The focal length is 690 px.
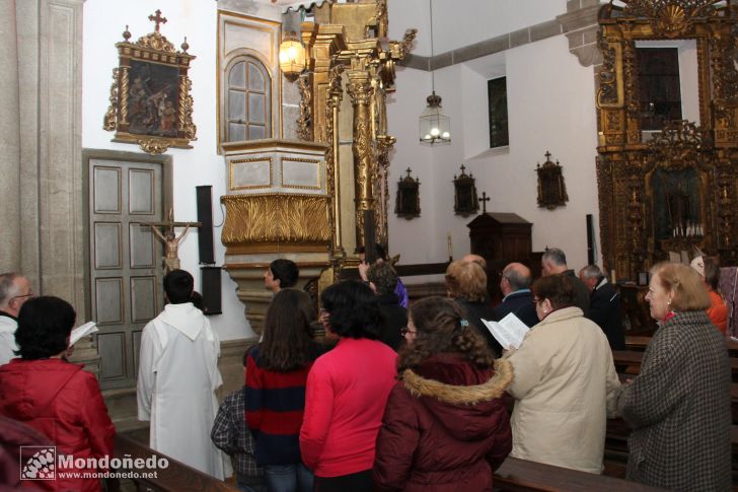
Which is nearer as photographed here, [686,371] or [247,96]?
[686,371]

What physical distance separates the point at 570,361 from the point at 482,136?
537 inches

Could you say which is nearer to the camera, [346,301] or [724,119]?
[346,301]

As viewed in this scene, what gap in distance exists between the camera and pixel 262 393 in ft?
9.74

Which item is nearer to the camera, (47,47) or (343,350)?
(343,350)

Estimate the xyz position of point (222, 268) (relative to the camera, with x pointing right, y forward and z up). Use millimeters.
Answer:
(-1640, 7688, -250)

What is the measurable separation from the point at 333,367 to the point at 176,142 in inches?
219

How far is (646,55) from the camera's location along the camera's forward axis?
1420 centimetres

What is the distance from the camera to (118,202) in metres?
7.30

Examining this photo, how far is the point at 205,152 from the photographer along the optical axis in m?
7.89

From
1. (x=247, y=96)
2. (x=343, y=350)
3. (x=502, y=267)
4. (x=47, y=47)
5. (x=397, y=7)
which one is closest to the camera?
(x=343, y=350)

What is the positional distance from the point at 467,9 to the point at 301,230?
1095 centimetres

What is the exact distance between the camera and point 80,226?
665 centimetres

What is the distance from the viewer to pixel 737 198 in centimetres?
1330

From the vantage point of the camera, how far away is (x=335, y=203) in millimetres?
9148

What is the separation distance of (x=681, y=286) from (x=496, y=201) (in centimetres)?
1267

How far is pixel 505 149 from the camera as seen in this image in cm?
1566

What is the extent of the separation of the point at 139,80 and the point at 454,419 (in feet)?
20.3

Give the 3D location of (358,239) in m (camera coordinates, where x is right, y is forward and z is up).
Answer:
(-0.14, 9.27, 0.08)

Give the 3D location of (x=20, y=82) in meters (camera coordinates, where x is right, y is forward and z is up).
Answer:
(-3.18, 6.27, 1.49)

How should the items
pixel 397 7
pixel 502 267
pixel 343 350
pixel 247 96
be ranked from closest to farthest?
pixel 343 350, pixel 247 96, pixel 502 267, pixel 397 7

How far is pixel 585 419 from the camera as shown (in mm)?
3203

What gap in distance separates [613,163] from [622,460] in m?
9.23
